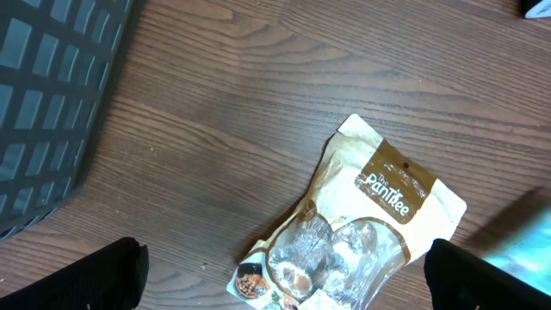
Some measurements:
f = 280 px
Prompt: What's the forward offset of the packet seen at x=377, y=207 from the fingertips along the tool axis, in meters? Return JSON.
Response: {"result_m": 0.157}

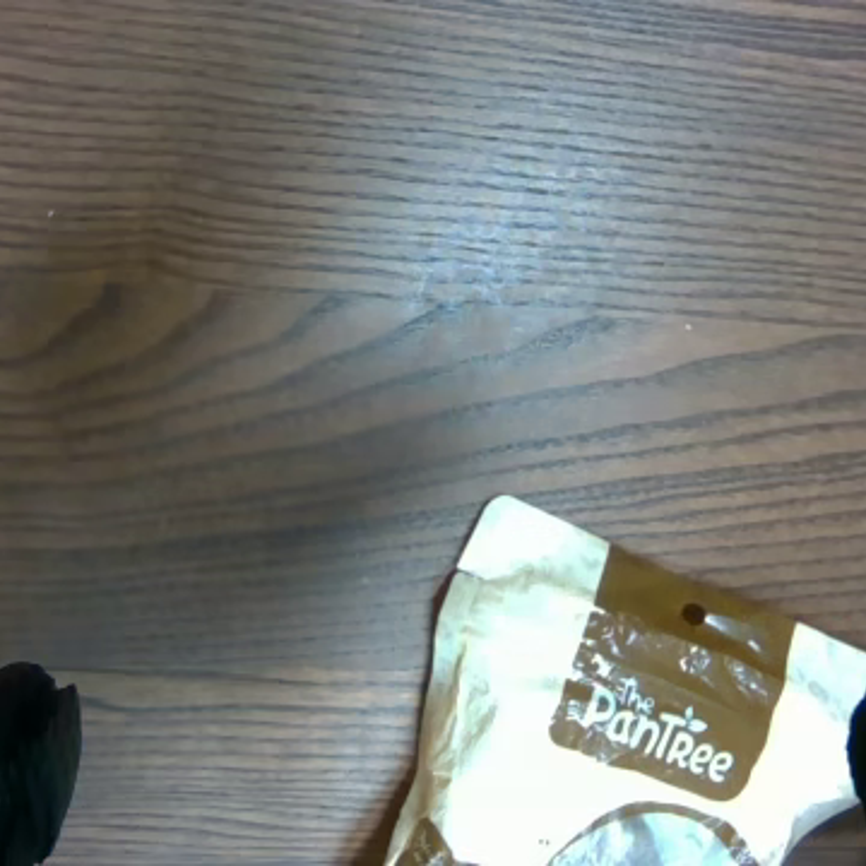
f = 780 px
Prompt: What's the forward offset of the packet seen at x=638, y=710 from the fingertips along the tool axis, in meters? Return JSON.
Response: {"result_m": 0.110}

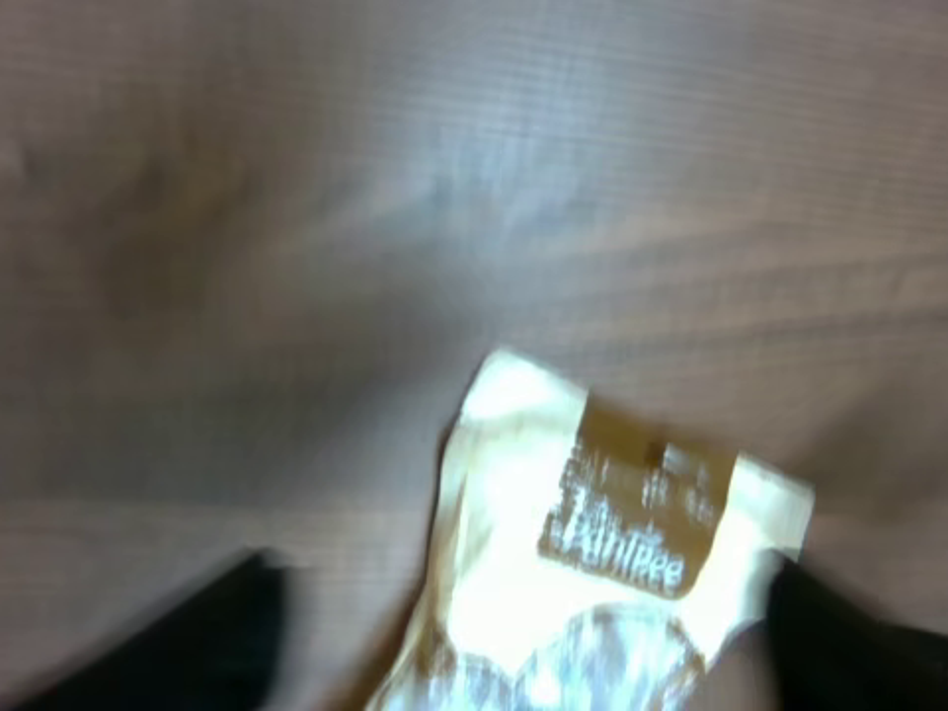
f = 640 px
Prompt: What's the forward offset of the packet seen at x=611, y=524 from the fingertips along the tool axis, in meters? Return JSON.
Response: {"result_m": 0.120}

